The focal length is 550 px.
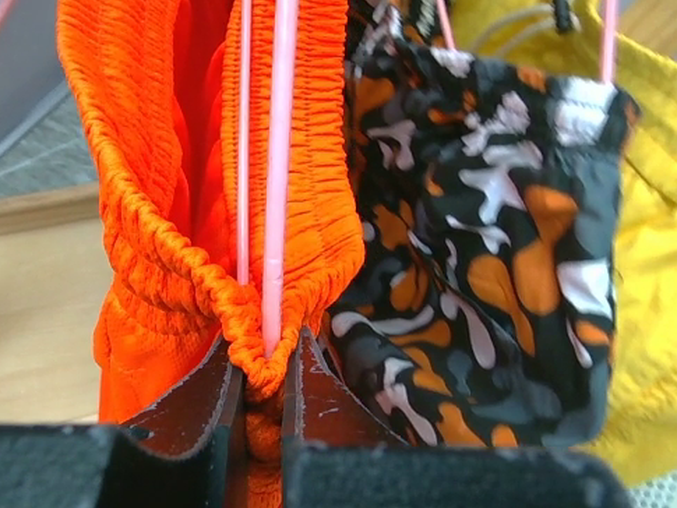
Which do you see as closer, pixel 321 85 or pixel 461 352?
pixel 321 85

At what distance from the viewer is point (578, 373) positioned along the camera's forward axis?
213mm

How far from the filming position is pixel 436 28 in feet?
0.969

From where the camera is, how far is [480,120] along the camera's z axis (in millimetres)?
240

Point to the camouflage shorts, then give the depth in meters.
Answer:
[482,254], 0.251 meters

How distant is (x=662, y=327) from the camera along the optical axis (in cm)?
29.4

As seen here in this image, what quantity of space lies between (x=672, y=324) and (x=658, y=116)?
10.6cm

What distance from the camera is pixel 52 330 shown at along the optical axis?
508 mm

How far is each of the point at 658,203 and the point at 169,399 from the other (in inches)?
10.83

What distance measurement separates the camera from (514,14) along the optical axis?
328 mm

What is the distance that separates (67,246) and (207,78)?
0.421m

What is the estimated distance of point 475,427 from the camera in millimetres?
265

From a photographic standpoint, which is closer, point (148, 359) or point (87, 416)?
point (148, 359)

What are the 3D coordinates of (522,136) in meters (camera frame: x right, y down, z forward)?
(0.072, -0.046, 0.222)

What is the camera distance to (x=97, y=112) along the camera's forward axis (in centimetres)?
15.2

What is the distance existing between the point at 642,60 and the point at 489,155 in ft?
0.346

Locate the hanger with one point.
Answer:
[279, 144]

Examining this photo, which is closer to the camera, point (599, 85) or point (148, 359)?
point (148, 359)

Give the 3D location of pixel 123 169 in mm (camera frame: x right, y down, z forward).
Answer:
(-57, -22, 141)
